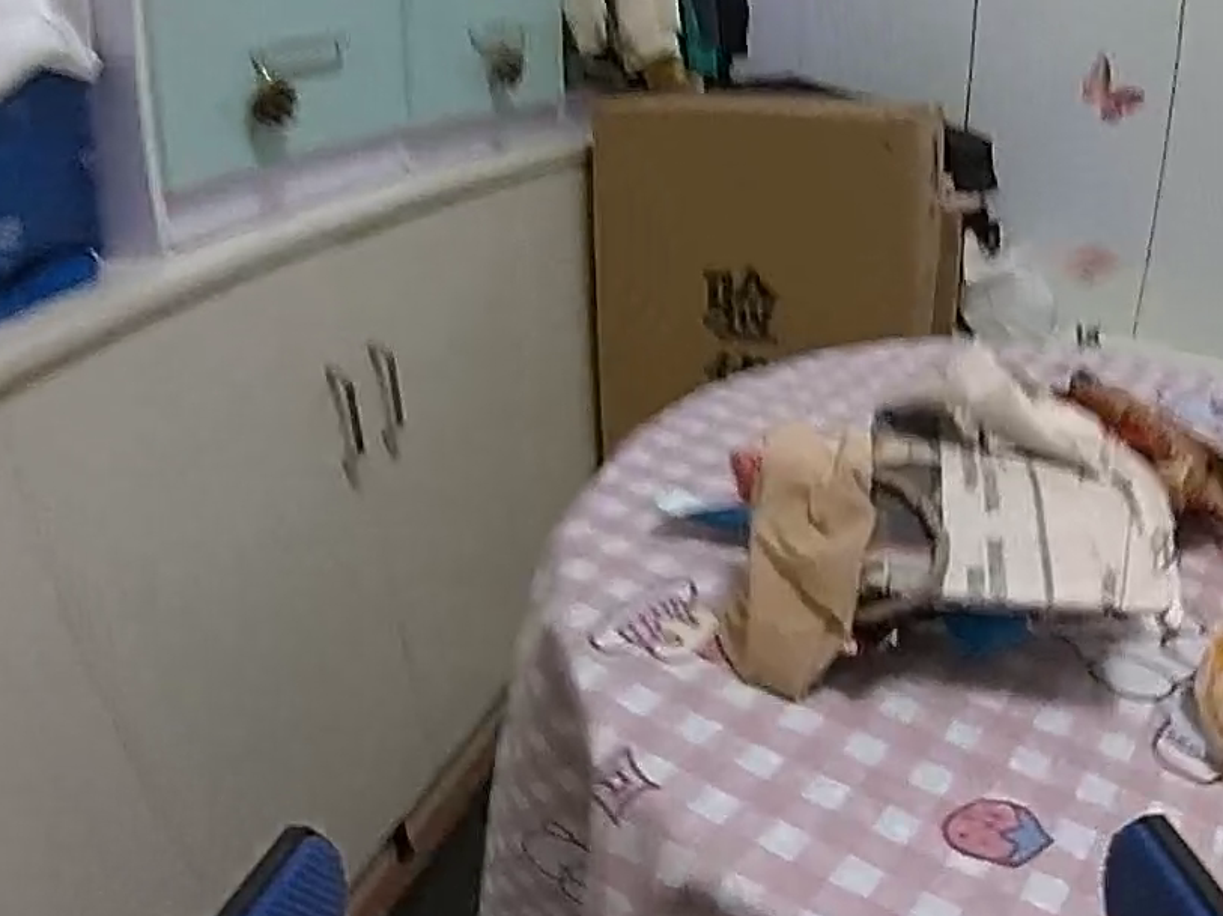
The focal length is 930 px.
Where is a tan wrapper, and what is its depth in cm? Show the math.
Location: (804, 573)
Edge pixels: (787, 698), (810, 424)
Apparent size = sqrt((810 - 787)**2 + (698 - 424)**2) = 275 px
Actual size ~ 9.8 cm
Distance = focal length * actual size / apparent size = 930 * 9.8 / 275 = 33.1 cm
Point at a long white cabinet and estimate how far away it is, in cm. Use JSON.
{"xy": [36, 543], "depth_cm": 52.4}
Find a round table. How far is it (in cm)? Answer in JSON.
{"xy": [864, 844], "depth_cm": 25.3}
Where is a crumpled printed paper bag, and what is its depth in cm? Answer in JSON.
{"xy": [1029, 513], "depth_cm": 31.5}
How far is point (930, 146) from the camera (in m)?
1.118
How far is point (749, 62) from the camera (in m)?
1.577
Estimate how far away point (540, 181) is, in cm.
108.3
